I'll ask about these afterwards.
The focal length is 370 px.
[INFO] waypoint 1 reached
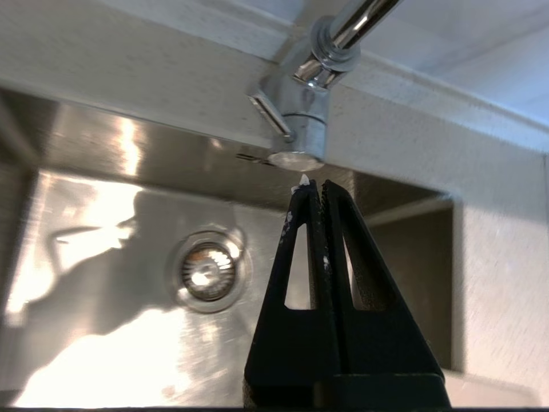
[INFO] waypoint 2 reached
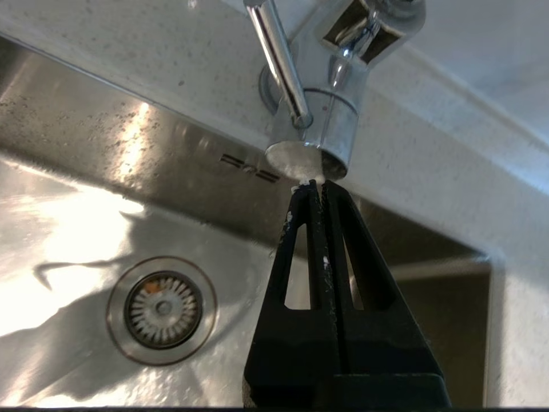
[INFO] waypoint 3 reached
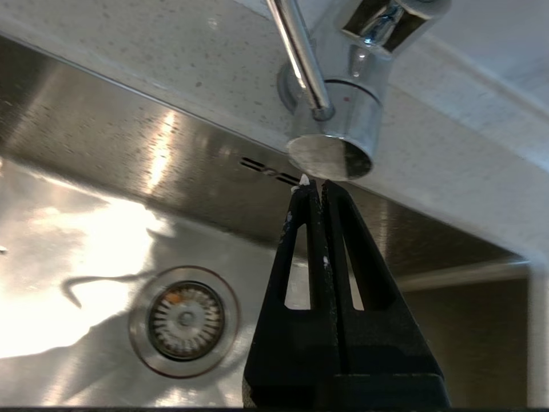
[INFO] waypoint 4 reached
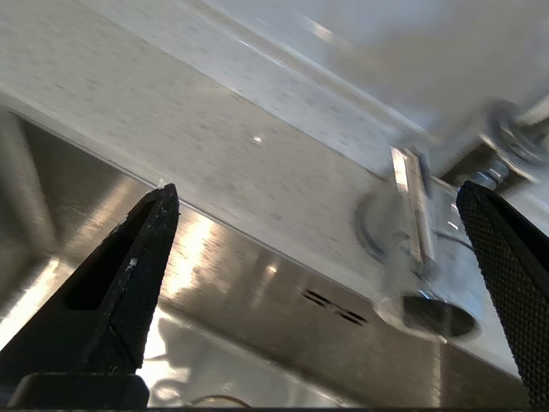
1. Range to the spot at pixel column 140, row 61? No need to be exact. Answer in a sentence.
The distance from the camera to the spot at pixel column 140, row 61 is 8 in.
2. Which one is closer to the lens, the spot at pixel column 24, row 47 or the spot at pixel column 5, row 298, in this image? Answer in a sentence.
Between the spot at pixel column 24, row 47 and the spot at pixel column 5, row 298, the lens is nearest to the spot at pixel column 24, row 47.
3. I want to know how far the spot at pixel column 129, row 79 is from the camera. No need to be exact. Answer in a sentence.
The depth of the spot at pixel column 129, row 79 is 8 in.
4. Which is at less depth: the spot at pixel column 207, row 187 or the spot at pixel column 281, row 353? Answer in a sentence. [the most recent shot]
Of the two, the spot at pixel column 207, row 187 and the spot at pixel column 281, row 353, the one nearest the camera is the spot at pixel column 207, row 187.
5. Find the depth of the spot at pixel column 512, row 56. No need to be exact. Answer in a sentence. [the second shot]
Looking through the camera, the spot at pixel column 512, row 56 is about 9 in away.
